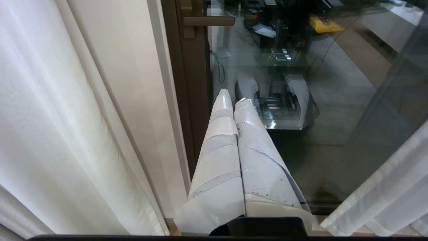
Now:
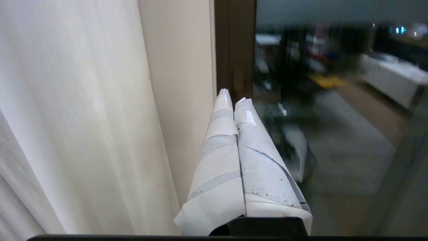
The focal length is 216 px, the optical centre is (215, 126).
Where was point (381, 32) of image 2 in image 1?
out of view
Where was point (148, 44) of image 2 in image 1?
out of view
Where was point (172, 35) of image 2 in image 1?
out of view
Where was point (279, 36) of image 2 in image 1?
out of view
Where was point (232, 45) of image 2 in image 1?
out of view
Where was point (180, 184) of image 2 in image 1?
[130, 129]
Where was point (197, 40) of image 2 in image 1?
out of view
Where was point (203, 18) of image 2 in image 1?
out of view
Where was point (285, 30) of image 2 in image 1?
out of view
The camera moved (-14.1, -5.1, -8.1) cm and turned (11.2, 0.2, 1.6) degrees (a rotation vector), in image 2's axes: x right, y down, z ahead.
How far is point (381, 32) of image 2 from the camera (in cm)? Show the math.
In image 1: out of view, so can't triangulate
Estimated depth ~ 54.0 cm
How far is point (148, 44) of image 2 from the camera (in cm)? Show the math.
In image 1: out of view, so can't triangulate
Estimated depth ~ 49.9 cm
